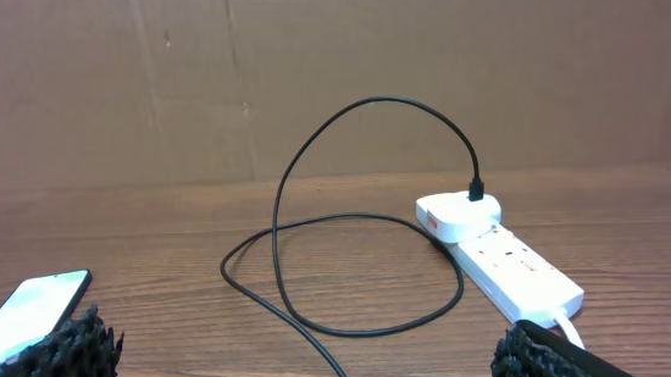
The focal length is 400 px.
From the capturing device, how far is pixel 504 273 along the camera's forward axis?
0.35m

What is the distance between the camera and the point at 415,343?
320 millimetres

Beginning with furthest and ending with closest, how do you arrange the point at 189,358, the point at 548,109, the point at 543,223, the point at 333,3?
the point at 548,109, the point at 333,3, the point at 543,223, the point at 189,358

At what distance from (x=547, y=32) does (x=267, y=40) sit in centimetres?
38.2

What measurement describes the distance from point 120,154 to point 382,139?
43.5cm

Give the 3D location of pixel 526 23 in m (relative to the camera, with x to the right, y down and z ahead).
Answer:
(0.255, -0.220, 0.542)

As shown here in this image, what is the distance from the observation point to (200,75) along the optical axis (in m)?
0.59

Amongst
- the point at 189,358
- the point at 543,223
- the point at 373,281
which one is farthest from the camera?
the point at 543,223

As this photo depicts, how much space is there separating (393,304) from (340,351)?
0.234ft

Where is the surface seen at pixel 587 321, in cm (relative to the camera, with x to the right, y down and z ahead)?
(20.5, 10.9, 33.0)

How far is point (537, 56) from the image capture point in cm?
55.8

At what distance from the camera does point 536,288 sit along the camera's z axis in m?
0.33

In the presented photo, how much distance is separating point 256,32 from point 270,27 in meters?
0.02

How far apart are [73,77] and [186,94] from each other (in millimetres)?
181

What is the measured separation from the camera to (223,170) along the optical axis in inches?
25.58

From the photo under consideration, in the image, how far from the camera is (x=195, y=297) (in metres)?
0.39

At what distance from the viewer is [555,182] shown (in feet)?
1.83

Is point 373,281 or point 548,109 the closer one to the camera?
point 373,281

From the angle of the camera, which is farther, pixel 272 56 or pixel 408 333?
pixel 272 56

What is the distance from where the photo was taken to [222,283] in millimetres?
406

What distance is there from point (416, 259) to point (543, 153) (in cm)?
32.5

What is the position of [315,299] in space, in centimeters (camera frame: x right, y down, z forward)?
(-2.0, 10.6, 37.6)

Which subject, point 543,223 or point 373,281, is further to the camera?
point 543,223
